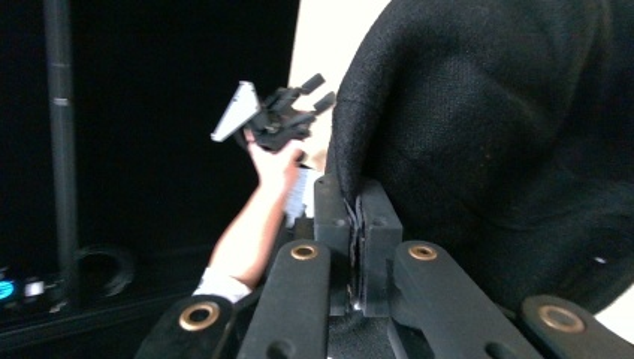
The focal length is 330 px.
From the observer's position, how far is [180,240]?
54.58 inches

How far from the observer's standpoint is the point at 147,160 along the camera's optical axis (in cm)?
118.7

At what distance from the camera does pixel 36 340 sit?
41.40 inches

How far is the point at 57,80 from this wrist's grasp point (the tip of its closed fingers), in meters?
1.135

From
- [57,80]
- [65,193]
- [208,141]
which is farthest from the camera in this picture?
[208,141]

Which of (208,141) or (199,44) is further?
(208,141)

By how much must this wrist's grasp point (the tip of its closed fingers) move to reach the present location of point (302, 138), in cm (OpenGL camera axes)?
(-2.9, 6.6, -36.0)

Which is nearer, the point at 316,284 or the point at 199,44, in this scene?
the point at 316,284

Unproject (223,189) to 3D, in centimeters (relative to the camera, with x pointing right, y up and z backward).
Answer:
(-40.1, -4.4, -140.6)

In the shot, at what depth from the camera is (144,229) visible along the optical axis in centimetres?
128.6

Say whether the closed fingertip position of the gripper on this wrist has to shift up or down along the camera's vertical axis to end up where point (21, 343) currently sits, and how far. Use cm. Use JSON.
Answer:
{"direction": "down", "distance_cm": 51.5}

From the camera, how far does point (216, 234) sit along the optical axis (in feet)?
4.836

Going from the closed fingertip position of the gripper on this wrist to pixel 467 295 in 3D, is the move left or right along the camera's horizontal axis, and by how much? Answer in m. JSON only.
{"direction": "right", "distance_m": 0.019}

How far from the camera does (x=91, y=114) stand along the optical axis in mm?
1037

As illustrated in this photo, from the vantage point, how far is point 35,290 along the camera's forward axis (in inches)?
43.01

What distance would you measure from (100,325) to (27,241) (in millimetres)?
376

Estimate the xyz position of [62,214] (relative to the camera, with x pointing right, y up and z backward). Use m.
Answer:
(-0.828, -0.116, -1.050)

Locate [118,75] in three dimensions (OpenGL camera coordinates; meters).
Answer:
(-0.636, 0.333, -1.039)

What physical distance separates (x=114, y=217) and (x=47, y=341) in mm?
439

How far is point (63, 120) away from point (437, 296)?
119.6 centimetres

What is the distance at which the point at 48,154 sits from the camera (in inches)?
39.60

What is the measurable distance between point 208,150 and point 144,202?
1.028 ft

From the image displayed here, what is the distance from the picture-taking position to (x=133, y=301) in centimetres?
122.4

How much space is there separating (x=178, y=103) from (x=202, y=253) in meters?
0.682

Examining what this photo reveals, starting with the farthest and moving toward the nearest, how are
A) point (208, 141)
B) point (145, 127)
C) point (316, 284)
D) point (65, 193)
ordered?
point (208, 141), point (145, 127), point (65, 193), point (316, 284)

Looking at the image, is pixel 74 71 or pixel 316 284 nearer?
pixel 316 284

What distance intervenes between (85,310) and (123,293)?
0.134m
